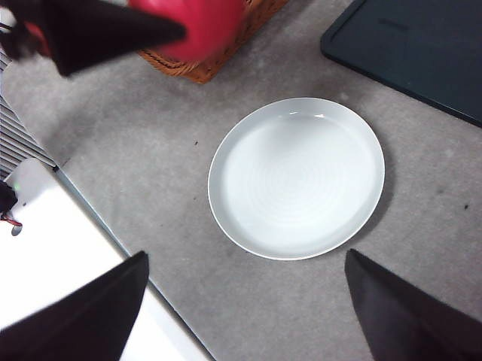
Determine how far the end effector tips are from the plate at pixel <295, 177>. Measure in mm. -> Looks like 250 mm.
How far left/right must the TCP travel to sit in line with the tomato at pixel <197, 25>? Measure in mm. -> 34 mm left, more or less.
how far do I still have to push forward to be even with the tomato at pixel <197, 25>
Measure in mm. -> Approx. 149 mm.
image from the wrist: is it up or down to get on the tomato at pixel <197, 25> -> Should be up.
